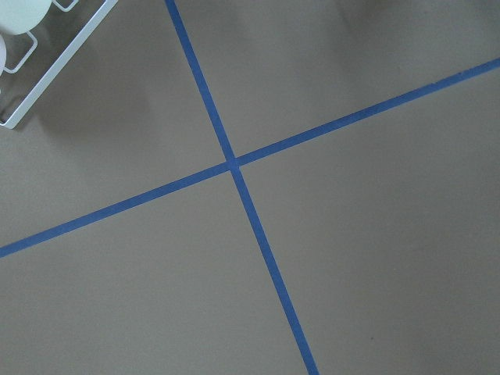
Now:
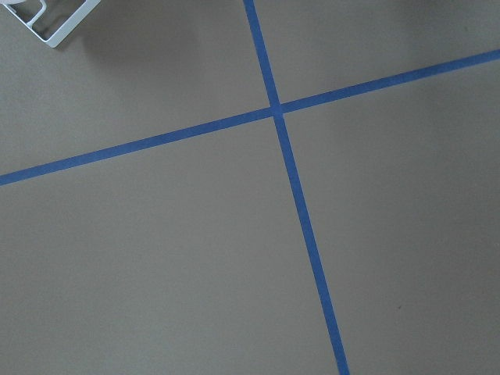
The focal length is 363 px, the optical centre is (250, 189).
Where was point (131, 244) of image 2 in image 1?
[106, 310]
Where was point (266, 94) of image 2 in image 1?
[220, 150]
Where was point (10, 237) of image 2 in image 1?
out of view
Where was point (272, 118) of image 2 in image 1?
[229, 172]
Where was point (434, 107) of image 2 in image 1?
[379, 144]
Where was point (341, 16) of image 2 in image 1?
[283, 70]
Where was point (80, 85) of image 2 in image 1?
[41, 161]
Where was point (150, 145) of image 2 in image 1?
[115, 212]
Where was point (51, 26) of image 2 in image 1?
[8, 107]
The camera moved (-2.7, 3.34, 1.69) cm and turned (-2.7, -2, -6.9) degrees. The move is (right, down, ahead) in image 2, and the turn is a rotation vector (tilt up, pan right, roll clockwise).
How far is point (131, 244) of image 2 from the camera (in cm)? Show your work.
Match in image 1: (106, 310)
Lens distortion: small
Without the rotation = (106, 310) rotated by (2.7, 2, 6.9) degrees = (110, 273)
Disparity in y = 273 − 244 = 29 px
Pixels from centre = 273 − 189 = 84 px
Depth = (focal length × move down − pixels from centre × move ahead) / disparity = (363 × 3.34 − 84 × 1.69) / 29 = (1212.42 − 141.96) / 29 = 1070.46 / 29 = 36.9 cm
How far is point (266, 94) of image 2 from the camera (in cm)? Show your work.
Match in image 1: (220, 150)
Lens distortion: small
Without the rotation = (220, 150) rotated by (2.7, 2, 6.9) degrees = (238, 130)
Disparity in y = 130 − 94 = 36 px
Pixels from centre = 130 − 189 = -59 px
Depth = (focal length × move down − pixels from centre × move ahead) / disparity = (363 × 3.34 − (-59) × 1.69) / 36 = (1212.42 − (-99.71)) / 36 = 1312.13 / 36 = 36.4 cm
